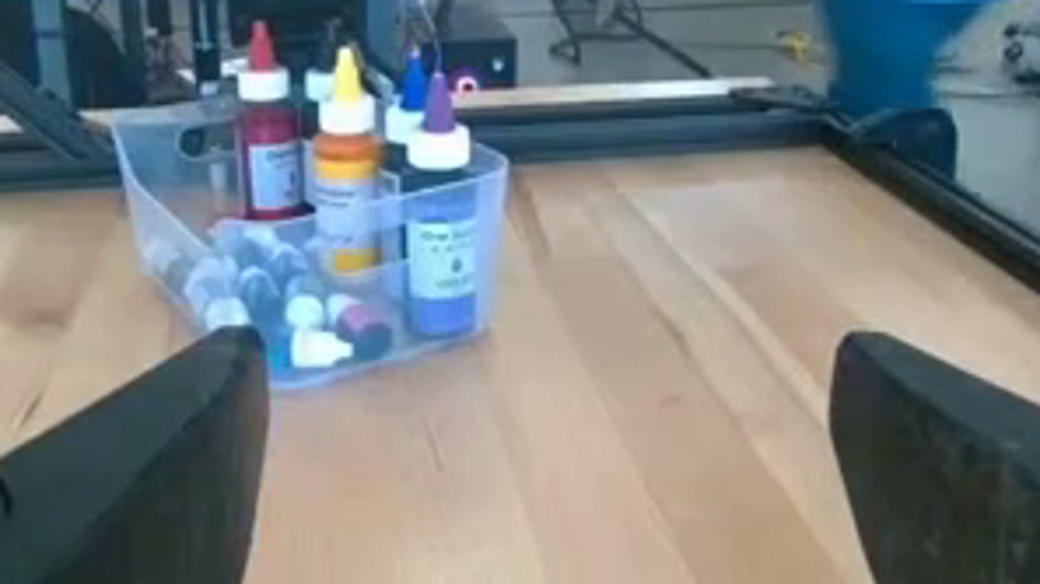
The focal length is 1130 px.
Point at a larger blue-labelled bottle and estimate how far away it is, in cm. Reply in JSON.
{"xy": [435, 183], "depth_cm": 50.2}
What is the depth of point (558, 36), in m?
4.504
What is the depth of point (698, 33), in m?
4.554
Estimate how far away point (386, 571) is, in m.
0.377
